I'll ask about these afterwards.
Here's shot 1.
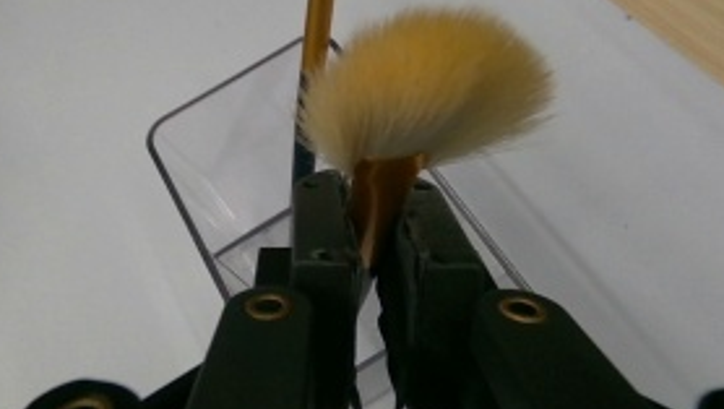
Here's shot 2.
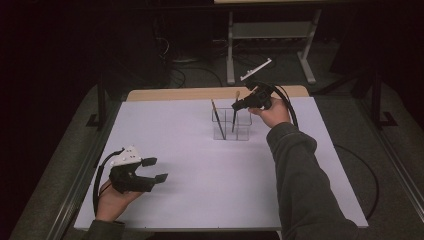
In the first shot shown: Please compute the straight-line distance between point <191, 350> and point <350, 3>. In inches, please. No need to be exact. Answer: 8 in
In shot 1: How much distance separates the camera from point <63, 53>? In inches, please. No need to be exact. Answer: 12 in
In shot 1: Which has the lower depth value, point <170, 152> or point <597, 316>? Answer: Point <170, 152>
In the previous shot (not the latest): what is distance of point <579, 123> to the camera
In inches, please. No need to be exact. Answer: 10 in
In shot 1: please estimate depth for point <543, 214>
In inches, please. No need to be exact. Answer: 10 in
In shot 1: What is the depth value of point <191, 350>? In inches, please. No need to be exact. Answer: 9 in
